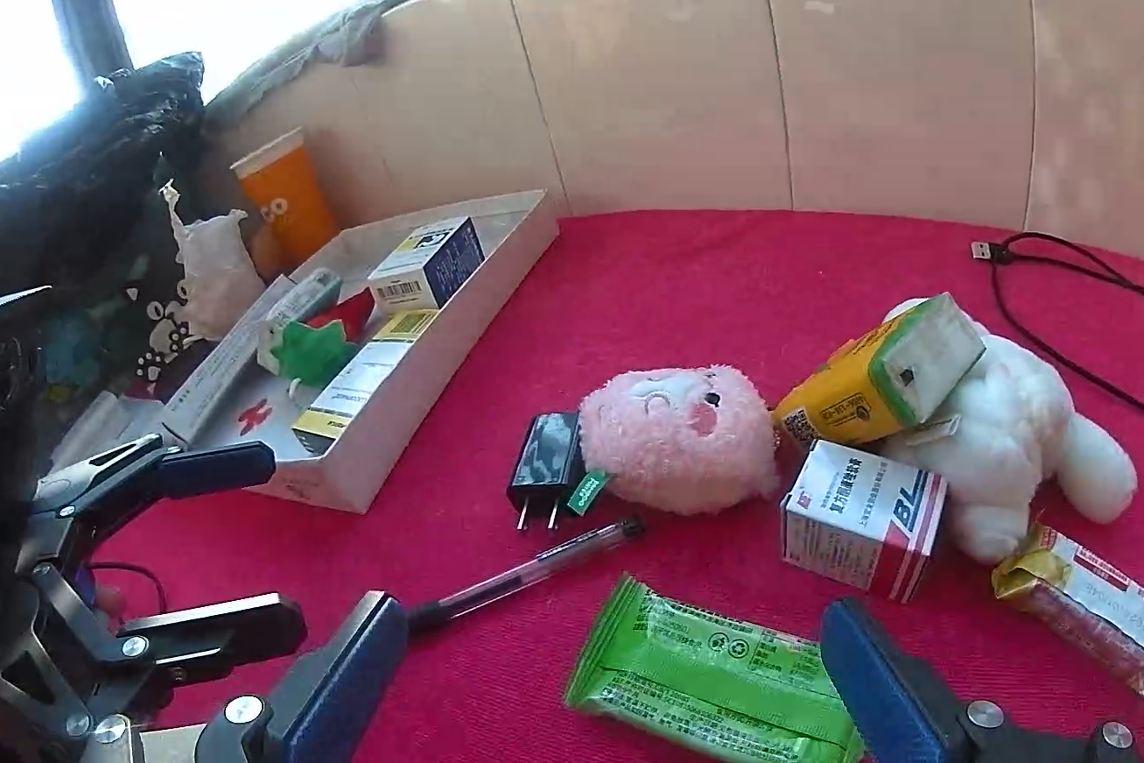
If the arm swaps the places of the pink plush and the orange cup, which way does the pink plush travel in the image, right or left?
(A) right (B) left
(B)
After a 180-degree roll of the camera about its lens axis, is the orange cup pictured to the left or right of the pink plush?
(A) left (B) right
(B)
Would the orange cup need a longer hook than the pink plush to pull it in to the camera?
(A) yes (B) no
(A)
